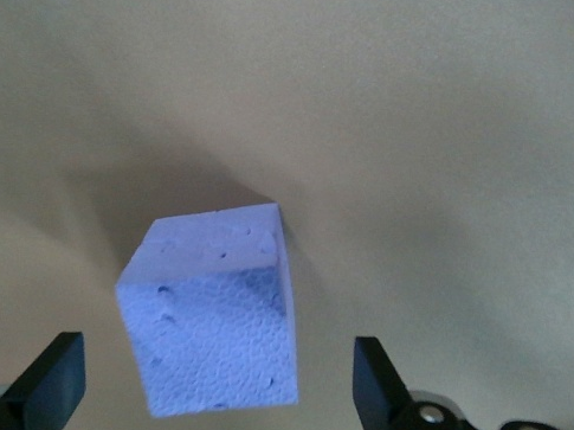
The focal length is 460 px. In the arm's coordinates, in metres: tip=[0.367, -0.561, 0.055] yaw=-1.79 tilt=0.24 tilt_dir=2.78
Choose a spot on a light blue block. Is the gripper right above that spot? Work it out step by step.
Light blue block: pixel (204, 293)
Going straight down, the gripper lands at: (220, 358)
Error right in the image ≈ -0.004 m
Error up in the image ≈ 0.027 m
Image right, in the arm's axes = (cos(yaw), sin(yaw)) = (cos(-1.79), sin(-1.79)) = (-0.217, -0.976)
Image up, in the arm's axes = (-sin(yaw), cos(yaw)) = (0.976, -0.217)
Move = error right * image right + error up * image up = -0.004 * (-0.217, -0.976) + 0.027 * (0.976, -0.217) = (0.027, -0.002) m
Target = tip + move = (0.367, -0.561) + (0.027, -0.002) = (0.394, -0.563) m
Length of the move = sqrt(0.027^2 + (-0.002)^2) = 0.027 m
Lined up (within 0.02 m)? 0.027 >= 0.02, so no
